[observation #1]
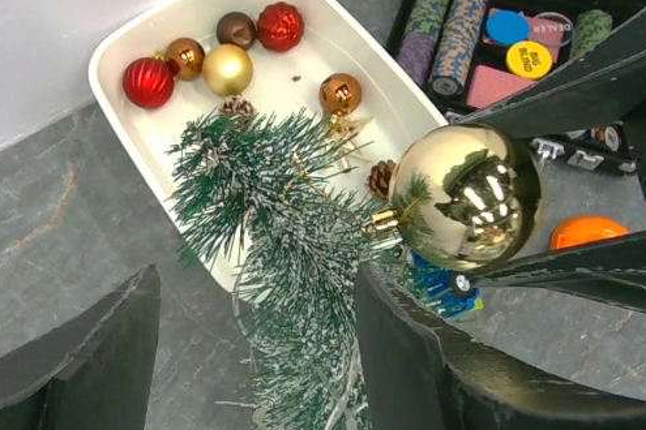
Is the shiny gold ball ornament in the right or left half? left
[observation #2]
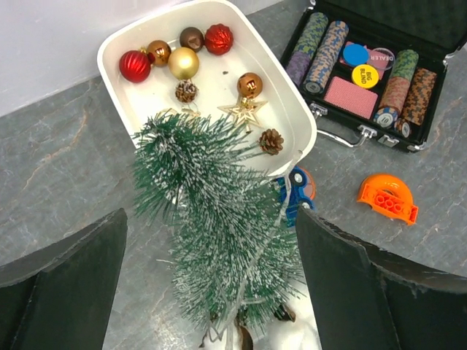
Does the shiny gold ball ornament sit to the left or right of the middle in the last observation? left
